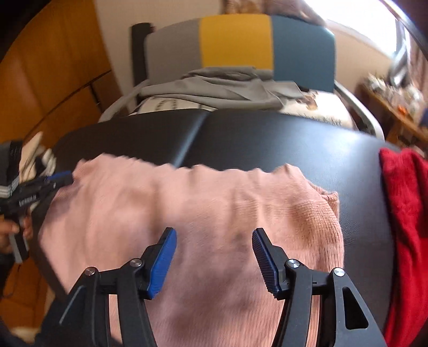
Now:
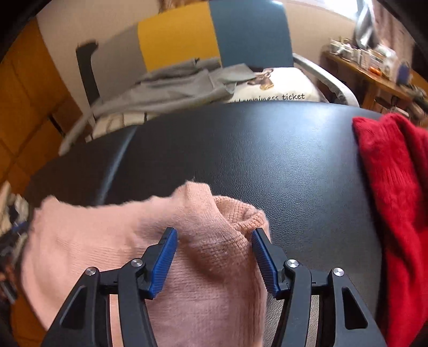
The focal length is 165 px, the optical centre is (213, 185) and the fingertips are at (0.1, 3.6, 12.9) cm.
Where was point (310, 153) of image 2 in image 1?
[343, 166]
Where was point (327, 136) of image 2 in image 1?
[358, 158]
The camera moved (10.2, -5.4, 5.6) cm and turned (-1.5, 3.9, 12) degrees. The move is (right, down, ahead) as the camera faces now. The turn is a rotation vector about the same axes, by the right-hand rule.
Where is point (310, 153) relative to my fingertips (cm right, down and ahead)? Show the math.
In image 1: (343, 166)
Lens distortion: too large to triangulate
Depth by eye: about 21.5 cm
Right of the camera: about 14.6 cm
Down from the camera: about -5.0 cm
Offset = (right, down, depth) - fingertips = (14.6, -5.0, 21.5) - (0.1, 3.6, 12.9) = (14.5, -8.6, 8.6) cm
Between the fingers? no
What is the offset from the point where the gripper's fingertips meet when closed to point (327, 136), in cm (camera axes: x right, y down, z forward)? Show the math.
In image 1: (358, 158)
Lens distortion: too large to triangulate
Depth by eye: about 22.5 cm
Right of the camera: about 19.7 cm
Down from the camera: about -8.5 cm
Offset = (right, down, depth) - fingertips = (19.7, -8.5, 22.5) - (0.1, 3.6, 12.9) = (19.6, -12.1, 9.6) cm
Between the fingers? no
